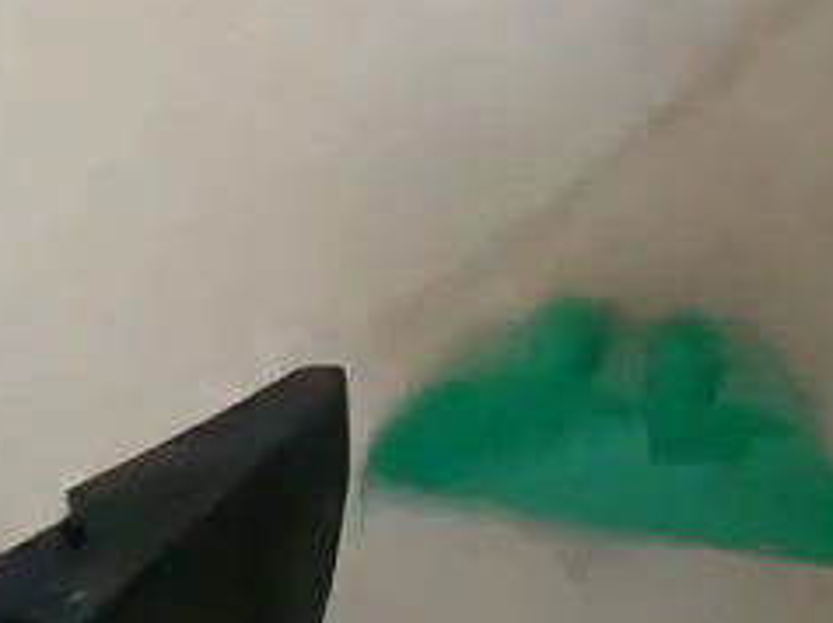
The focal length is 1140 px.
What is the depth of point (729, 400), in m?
0.164
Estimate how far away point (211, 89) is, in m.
0.176
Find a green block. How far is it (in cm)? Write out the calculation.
Location: (624, 439)
Opposite edges: (423, 391), (824, 448)
Size in the image = √((824 - 423)² + (448 - 391)²) = 405 px
True size ≈ 5.6 cm
Distance from the camera = focal length × true size / size in the image = 1140 × 5.6 / 405 = 15.8 cm
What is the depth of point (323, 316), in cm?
18.0
